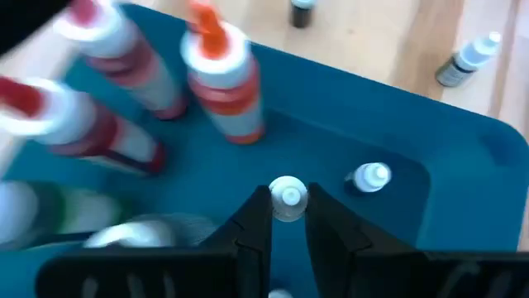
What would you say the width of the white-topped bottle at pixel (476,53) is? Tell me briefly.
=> It measures about 2 cm.
